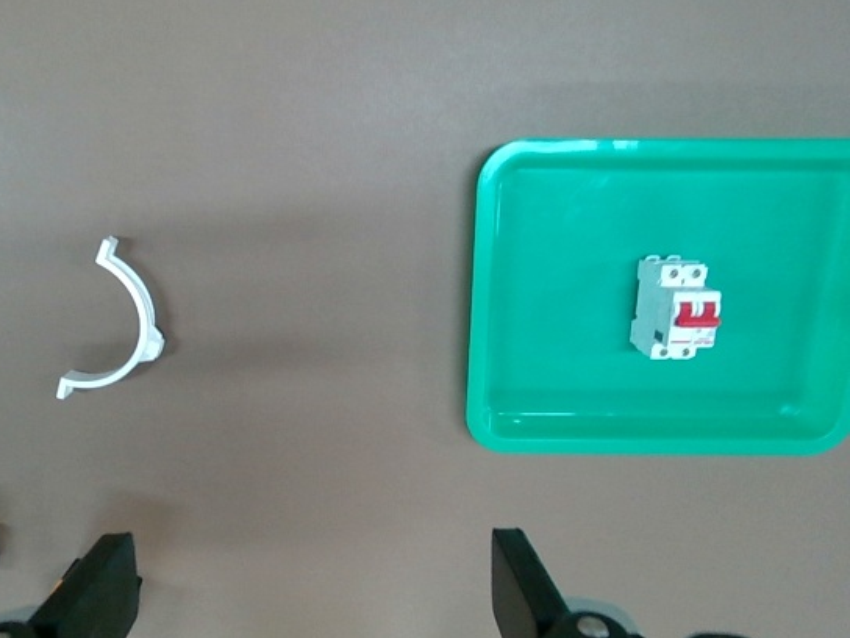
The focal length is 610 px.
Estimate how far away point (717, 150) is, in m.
0.47
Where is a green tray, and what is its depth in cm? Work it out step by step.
Pixel: (507, 397)
Opposite edges: (657, 139), (657, 454)
Span in pixels = 454 − 139 = 315 px
Real span ≈ 26.7 cm
Depth = focal length × real span ÷ span in pixels = 610 × 26.7 ÷ 315 = 51.7 cm
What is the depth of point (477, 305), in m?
0.50
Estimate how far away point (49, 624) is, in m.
0.11
